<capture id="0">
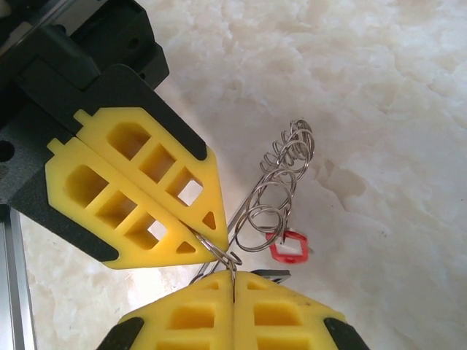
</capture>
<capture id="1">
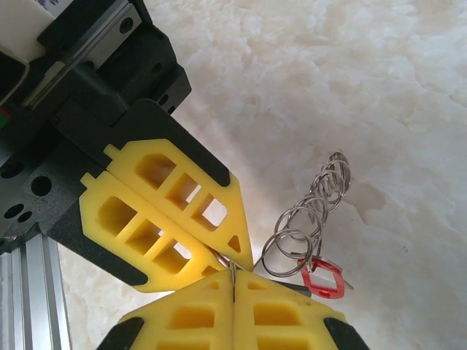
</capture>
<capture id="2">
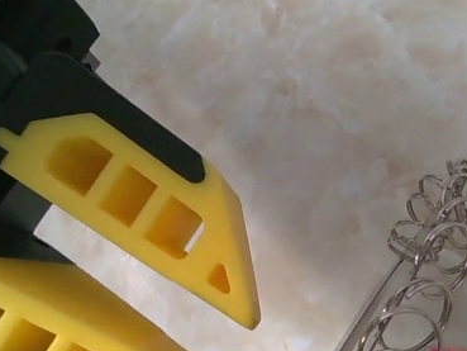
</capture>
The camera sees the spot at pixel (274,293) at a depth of 25.3cm.
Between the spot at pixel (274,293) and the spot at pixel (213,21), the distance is 22.0cm.
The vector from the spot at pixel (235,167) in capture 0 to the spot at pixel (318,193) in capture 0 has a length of 7.5cm.
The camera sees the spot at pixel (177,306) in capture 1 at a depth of 7.1cm.
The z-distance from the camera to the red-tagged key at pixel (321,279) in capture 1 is 20.2cm.
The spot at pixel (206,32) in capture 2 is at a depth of 38.1cm.
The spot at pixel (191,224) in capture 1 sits 9.9cm from the camera.
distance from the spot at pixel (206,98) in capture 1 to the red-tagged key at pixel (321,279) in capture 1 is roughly 23.1cm
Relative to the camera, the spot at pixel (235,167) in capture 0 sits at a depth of 25.7cm.
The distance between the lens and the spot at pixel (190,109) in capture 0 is 30.1cm.
